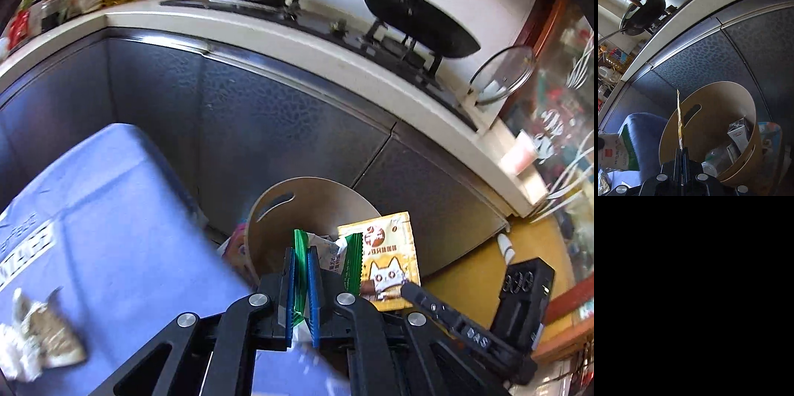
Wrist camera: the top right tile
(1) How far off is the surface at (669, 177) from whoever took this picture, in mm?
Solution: 80 mm from the camera.
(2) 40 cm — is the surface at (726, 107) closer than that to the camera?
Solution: yes
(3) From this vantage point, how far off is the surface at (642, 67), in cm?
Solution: Maybe 53.9 cm.
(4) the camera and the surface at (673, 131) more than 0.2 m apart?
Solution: yes
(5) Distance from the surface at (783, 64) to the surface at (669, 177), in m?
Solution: 0.291 m
